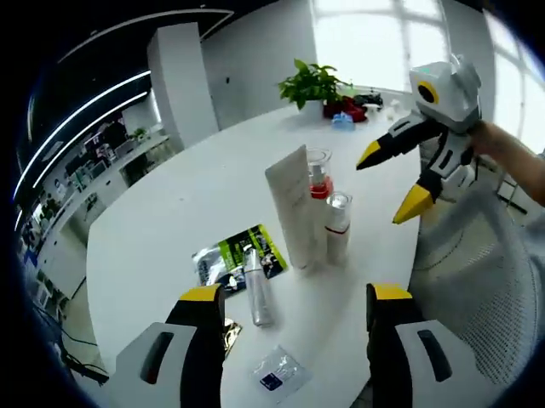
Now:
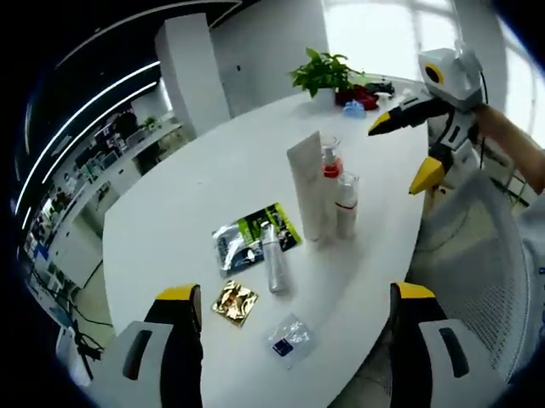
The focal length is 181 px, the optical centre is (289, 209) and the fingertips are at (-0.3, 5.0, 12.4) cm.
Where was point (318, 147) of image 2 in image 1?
[305, 164]
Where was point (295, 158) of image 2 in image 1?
[276, 178]
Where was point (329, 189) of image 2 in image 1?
[317, 212]
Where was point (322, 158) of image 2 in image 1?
[309, 177]
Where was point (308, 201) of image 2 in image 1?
[292, 226]
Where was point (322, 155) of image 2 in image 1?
[309, 173]
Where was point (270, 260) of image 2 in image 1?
[253, 290]
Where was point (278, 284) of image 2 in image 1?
[261, 317]
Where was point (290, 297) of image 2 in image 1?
[277, 329]
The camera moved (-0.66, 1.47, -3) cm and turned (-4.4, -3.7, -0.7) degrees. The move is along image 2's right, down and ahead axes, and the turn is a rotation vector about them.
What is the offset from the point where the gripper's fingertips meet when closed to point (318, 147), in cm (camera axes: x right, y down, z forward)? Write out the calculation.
In image 1: (305, 164)
Lens distortion: small
Without the rotation = (305, 164) rotated by (4.4, 3.7, 0.7) degrees = (318, 149)
Shift in y = 149 − 147 = 2 px, too small to triangulate
Depth ≈ 19.9 cm
Right of the camera ≈ 3.3 cm
Down from the camera ≈ -7.2 cm
Offset = (right, down, depth) − fingertips = (3.3, -7.2, 19.9) − (-0.3, 5.0, 12.4) = (3.6, -12.2, 7.5) cm
Between the fingers? no
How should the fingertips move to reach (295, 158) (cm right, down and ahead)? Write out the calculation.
In image 1: (276, 178)
Lens distortion: small
Without the rotation = (276, 178) rotated by (4.4, 3.7, 0.7) degrees = (288, 163)
Shift in x = 288 − 295 = -7 px, too small to triangulate
Depth ≈ 17.4 cm
Right of the camera = (x − centre x) × depth / focal length = (295 − 289) × 17.4 / 181 = 0.6 cm
Down from the camera = (y − centre y) × depth / focal length = (158 − 209) × 17.4 / 181 = -4.9 cm
Offset = (right, down, depth) − fingertips = (0.6, -4.9, 17.4) − (-0.3, 5.0, 12.4) = (0.9, -9.9, 5.0) cm
Between the fingers? no
